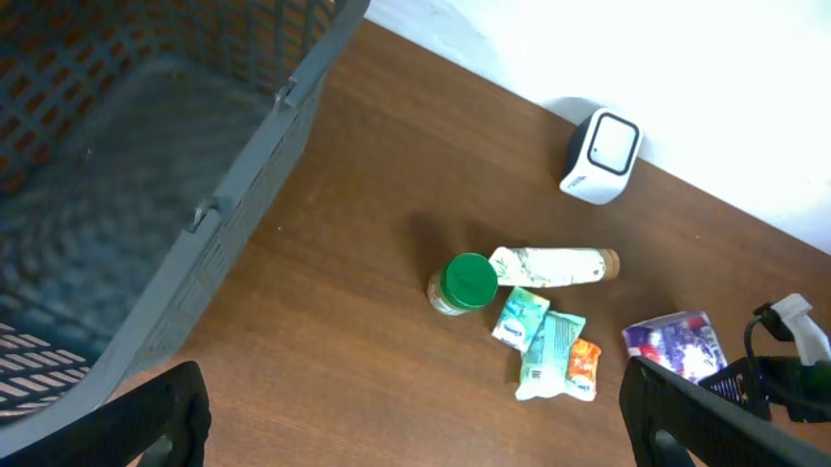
Question: To swap the places of the jar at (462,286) and the white barcode scanner, which way in the image must the white barcode scanner move, right or left?
Answer: left

Question: If someone looked at this image through the back of the sheet, on which side of the white barcode scanner would they see the jar, right or left?
Answer: right

Question: Suppose the planner flips the frame vertically. Which side, left or right, holds the teal packet at (543,370)?
Answer: right

